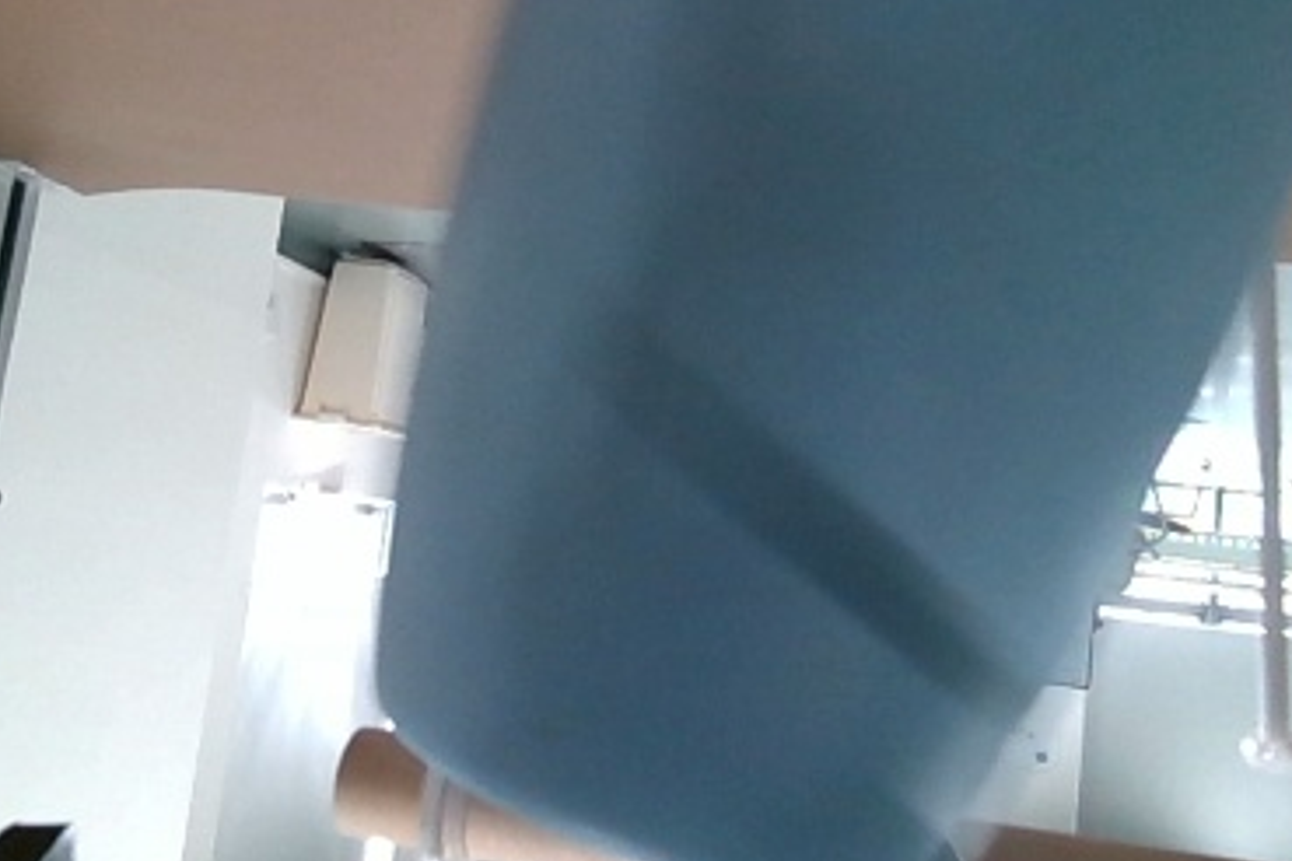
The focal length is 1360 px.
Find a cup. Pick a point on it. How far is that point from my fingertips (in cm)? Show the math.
Where the fingertips would meet: pixel (486, 853), depth ≈ 16.4 cm
Cup: pixel (912, 183), depth ≈ 9.4 cm
Forward = object depth − fingertip depth = 9.4 − 16.4 = -7.0 cm
Right of the fingertips ≈ 3.4 cm
Down from the fingertips ≈ -7.3 cm
Distance = √(forward² + right² + down²) = √((-7.0)² + 3.4² + (-7.3)²) = 10.7 cm
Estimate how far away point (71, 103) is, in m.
0.495
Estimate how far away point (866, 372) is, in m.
0.096
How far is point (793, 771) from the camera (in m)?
0.102
